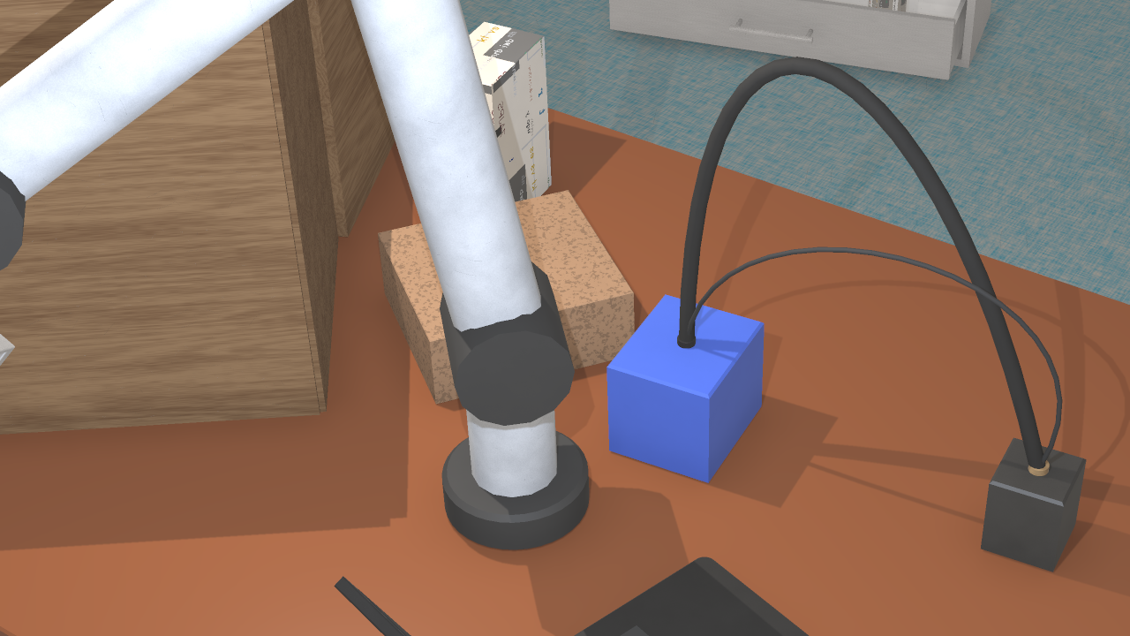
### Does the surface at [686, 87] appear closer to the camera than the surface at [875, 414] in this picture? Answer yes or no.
No

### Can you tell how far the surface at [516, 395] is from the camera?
Around 1.34 m

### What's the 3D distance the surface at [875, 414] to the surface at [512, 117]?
Around 0.41 m

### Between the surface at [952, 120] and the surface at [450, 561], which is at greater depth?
The surface at [952, 120]

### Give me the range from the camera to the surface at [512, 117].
Around 1.68 m

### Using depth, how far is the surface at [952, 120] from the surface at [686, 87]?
Around 0.45 m

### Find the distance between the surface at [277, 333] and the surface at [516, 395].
Around 0.25 m

